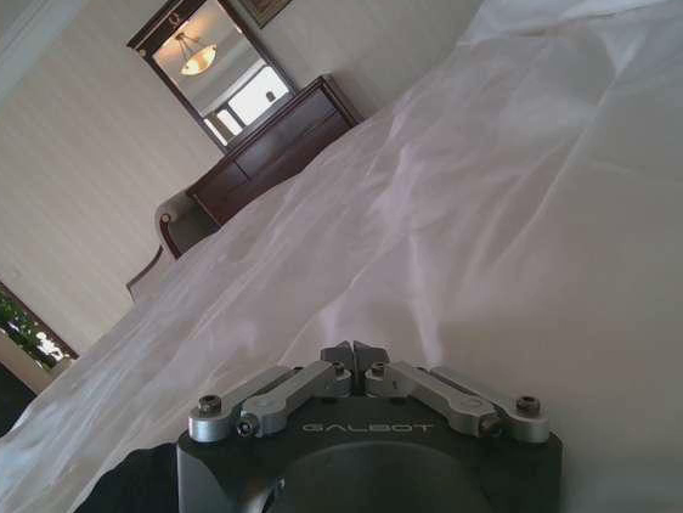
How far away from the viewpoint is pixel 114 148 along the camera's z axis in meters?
3.43

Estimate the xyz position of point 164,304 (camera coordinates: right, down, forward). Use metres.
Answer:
(-0.341, 0.093, 0.911)

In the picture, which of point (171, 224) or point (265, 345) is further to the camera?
point (171, 224)

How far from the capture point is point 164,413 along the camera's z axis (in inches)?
14.81

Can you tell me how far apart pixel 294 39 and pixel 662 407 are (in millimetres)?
3328

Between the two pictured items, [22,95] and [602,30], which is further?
[22,95]

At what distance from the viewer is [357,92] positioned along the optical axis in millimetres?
3176

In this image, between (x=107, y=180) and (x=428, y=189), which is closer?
(x=428, y=189)

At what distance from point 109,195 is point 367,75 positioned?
6.930 ft

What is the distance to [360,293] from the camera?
0.30m

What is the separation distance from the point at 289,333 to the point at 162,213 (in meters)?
2.71

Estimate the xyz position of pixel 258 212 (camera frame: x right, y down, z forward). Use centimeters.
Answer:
(-19.5, -10.4, 111.4)

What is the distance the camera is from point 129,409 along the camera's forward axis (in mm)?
440

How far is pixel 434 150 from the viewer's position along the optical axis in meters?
0.45

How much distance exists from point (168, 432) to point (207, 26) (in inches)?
128.40

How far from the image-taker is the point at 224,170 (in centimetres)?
296.9

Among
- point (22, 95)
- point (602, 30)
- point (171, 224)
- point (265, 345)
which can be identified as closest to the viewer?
point (265, 345)

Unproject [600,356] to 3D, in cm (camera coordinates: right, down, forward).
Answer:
(7.0, 2.7, 13.0)

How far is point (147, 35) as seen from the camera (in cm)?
305.9

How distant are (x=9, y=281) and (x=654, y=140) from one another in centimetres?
471.6

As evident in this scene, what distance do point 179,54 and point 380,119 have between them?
2.63 meters

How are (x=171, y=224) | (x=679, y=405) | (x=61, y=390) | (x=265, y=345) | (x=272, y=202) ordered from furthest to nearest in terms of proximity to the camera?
1. (x=171, y=224)
2. (x=272, y=202)
3. (x=61, y=390)
4. (x=265, y=345)
5. (x=679, y=405)

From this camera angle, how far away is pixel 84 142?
3424 millimetres
